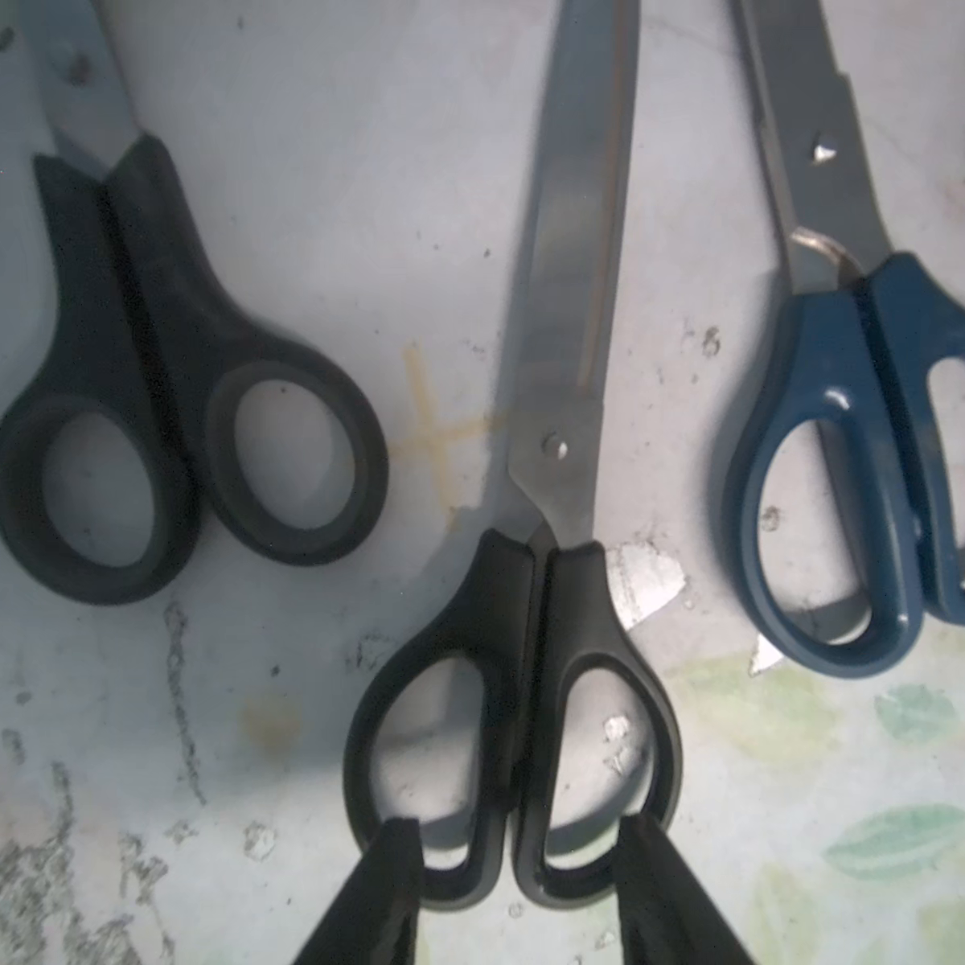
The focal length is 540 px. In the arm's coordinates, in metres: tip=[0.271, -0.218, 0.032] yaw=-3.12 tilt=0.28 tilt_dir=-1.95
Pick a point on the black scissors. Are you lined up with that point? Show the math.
Black scissors: at (156, 356)
Going straight down, the gripper lands at: (512, 777)
Offset right in the picture ≈ -0.058 m
Offset up in the picture ≈ 0.075 m
Picture right, in the arm's axes = (cos(yaw), sin(yaw)) = (cos(-3.12), sin(-3.12)) = (-1.000, -0.022)
Picture up, in the arm's axes = (-sin(yaw), cos(yaw)) = (0.022, -1.000)
Move = offset right * picture right + offset up * picture up = -0.058 * (-1.000, -0.022) + 0.075 * (0.022, -1.000) = (0.060, -0.074) m
Target = tip + move = (0.271, -0.218) + (0.060, -0.074) = (0.331, -0.292) m
Distance to move = sqrt(0.060^2 + (-0.074)^2) = 0.095 m
Lined up (within 0.02 m)? 0.095 >= 0.02, so no
